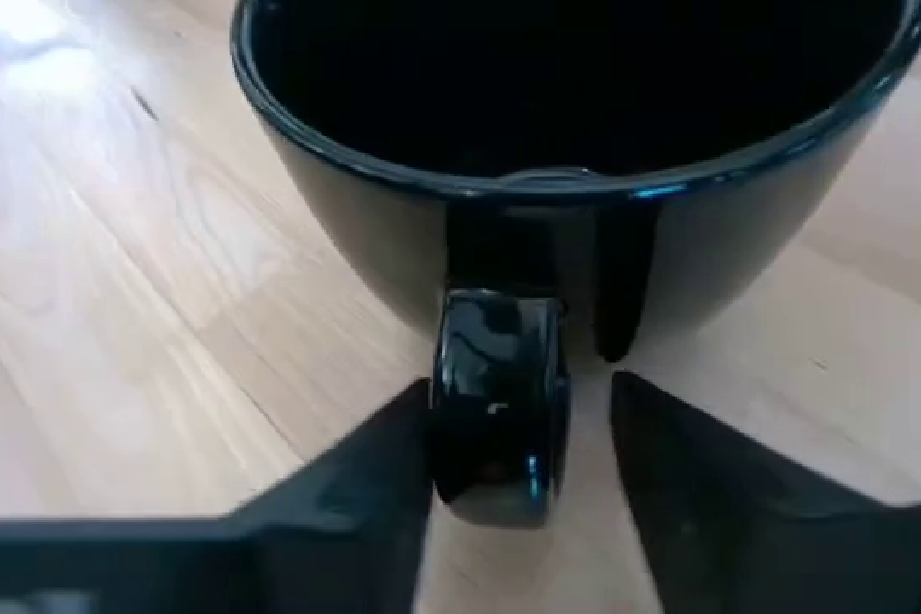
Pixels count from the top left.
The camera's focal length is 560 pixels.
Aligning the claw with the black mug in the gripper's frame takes 0.017 metres right and 0.039 metres up.
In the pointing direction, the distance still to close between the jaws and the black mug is 0.080 metres.
